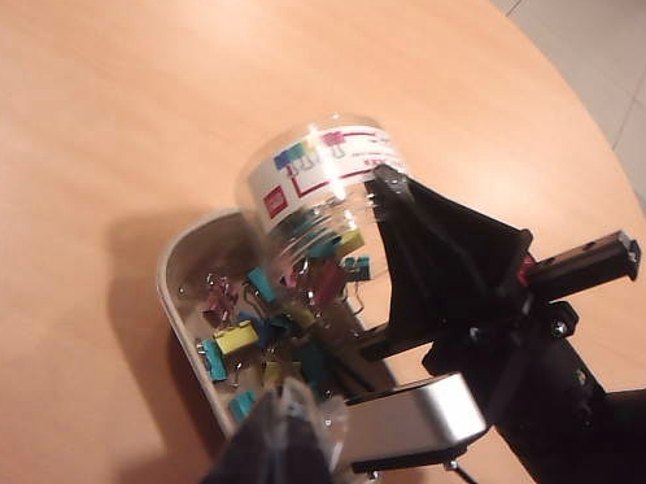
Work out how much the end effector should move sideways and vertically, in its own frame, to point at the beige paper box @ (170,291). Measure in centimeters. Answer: Move the gripper 9.4cm left and 16.1cm down.
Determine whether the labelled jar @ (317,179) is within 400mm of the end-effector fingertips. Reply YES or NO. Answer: YES.
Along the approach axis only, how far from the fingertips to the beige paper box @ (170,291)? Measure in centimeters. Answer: 21.8cm or so.
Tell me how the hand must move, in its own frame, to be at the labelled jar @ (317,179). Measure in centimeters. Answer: Move the gripper 0.1cm left, 6.6cm down and 19.2cm forward.
